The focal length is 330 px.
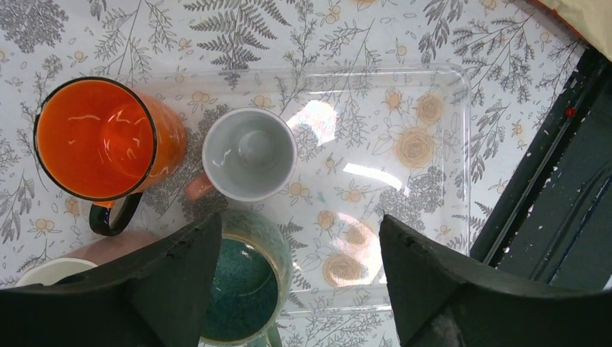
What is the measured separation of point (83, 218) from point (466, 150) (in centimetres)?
39.6

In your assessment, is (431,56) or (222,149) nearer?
(222,149)

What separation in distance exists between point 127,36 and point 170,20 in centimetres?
4.3

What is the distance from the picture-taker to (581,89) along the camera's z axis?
343 millimetres

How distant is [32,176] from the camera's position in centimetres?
31.6

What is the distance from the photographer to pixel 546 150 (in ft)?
1.132

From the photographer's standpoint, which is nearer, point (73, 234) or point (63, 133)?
point (63, 133)

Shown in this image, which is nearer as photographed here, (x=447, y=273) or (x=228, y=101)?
(x=447, y=273)

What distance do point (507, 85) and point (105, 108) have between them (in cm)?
38.9

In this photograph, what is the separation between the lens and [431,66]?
329mm

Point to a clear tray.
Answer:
(428, 108)

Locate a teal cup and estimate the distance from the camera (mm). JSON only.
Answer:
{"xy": [246, 285], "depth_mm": 326}

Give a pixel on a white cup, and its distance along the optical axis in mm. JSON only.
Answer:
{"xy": [249, 153], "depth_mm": 318}

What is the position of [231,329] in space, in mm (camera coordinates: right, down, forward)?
(-62, 130, 268)

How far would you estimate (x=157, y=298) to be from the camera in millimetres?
84

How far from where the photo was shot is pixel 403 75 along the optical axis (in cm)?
32.8

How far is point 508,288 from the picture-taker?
0.217 feet

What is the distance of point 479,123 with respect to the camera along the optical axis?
0.337 m

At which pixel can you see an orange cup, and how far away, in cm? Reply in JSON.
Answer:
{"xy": [102, 139], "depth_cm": 30.4}

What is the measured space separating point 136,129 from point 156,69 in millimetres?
61

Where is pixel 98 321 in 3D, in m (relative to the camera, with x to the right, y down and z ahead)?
(-0.039, 0.028, 0.060)
